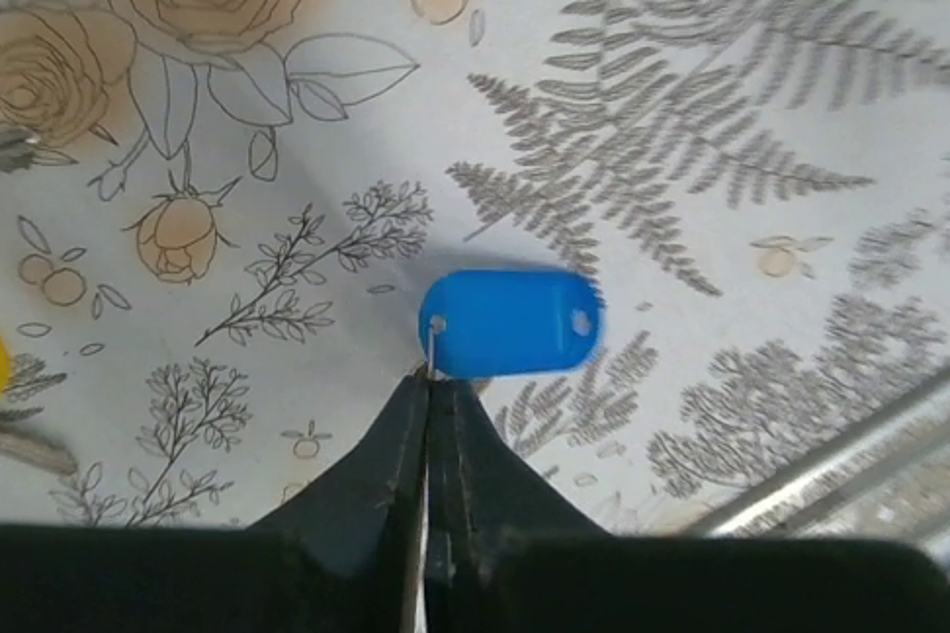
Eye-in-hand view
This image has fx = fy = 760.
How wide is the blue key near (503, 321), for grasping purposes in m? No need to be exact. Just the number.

0.02

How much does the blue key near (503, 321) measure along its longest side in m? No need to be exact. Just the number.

0.04

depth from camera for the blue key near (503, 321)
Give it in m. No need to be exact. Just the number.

0.16

